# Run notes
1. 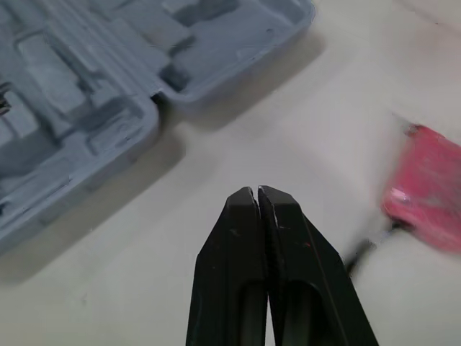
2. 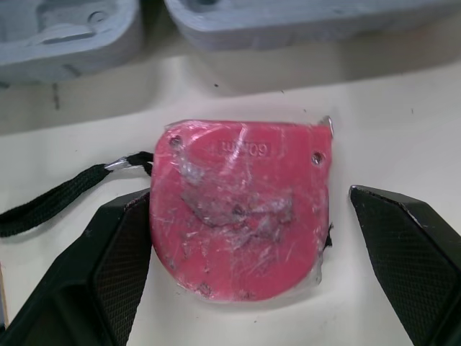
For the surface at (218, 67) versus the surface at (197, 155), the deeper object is the surface at (218, 67).
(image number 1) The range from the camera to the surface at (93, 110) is one hundred sixty-four millimetres.
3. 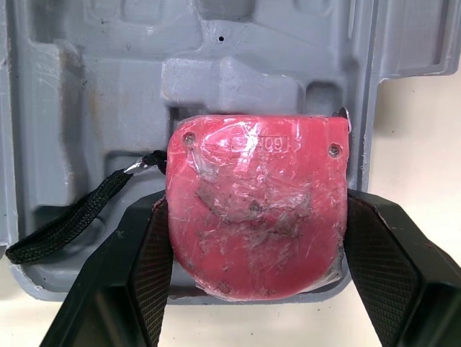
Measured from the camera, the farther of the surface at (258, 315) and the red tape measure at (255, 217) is the surface at (258, 315).
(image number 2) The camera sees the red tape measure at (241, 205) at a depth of eighty-three millimetres.
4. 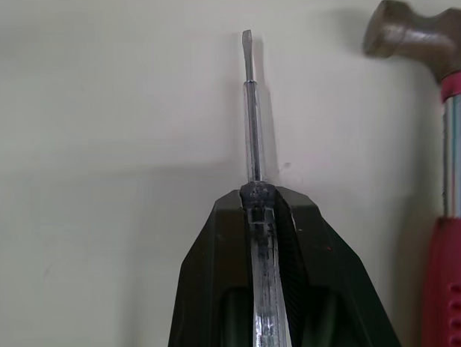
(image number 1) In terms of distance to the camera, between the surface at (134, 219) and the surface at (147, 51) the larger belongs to the surface at (147, 51).
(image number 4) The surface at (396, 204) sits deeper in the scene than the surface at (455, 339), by twenty-three millimetres.
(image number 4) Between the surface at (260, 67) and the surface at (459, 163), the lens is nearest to the surface at (459, 163).
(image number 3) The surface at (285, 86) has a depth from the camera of ninety-seven millimetres.
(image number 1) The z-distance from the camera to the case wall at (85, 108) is one hundred sixty-three millimetres.
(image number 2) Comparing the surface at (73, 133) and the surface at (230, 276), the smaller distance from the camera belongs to the surface at (230, 276).
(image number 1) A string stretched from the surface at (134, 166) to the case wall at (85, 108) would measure forty-four millimetres.
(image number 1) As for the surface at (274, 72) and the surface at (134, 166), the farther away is the surface at (274, 72).
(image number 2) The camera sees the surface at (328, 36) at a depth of one hundred millimetres.
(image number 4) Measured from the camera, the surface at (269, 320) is eighty-nine millimetres away.
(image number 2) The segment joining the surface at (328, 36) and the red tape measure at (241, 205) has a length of sixty-eight millimetres.
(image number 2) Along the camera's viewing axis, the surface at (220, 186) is eighty-three millimetres out.
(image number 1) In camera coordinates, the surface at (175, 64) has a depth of one hundred eighty-seven millimetres.
